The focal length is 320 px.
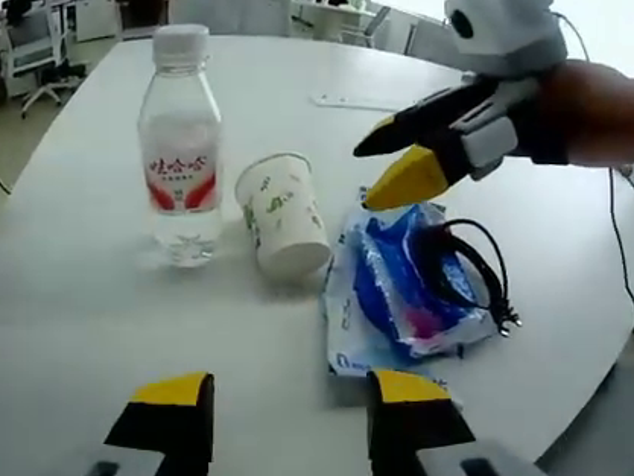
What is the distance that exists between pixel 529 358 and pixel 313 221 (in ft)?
0.784

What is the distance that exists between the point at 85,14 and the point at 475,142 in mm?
5761

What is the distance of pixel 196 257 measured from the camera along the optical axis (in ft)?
0.772

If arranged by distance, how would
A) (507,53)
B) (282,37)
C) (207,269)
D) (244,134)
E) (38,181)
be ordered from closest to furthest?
(507,53) < (207,269) < (38,181) < (244,134) < (282,37)

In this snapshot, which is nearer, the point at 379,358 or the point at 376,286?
the point at 379,358

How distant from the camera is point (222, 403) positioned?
0.570ft

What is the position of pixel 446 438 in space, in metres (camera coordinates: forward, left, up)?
(0.060, -0.031, -0.047)

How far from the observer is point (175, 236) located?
21.2 cm

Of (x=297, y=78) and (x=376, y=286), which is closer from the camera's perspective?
(x=376, y=286)

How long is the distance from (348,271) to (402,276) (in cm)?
4.3

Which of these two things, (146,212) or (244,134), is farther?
(244,134)

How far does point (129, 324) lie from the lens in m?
0.194

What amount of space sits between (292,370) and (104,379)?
0.128 metres

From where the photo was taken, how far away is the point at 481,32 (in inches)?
5.91

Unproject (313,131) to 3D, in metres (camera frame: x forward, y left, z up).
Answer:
(0.442, 0.003, 0.152)

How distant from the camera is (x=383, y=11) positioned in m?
2.393

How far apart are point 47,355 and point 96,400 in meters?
0.054

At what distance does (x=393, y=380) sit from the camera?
0.093 meters

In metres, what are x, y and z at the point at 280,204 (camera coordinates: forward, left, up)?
(0.226, 0.026, 0.024)

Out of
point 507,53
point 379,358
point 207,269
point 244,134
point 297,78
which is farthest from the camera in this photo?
point 297,78

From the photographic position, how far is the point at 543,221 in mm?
420

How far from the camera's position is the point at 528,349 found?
24.5 centimetres

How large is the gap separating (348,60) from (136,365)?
36.47 inches
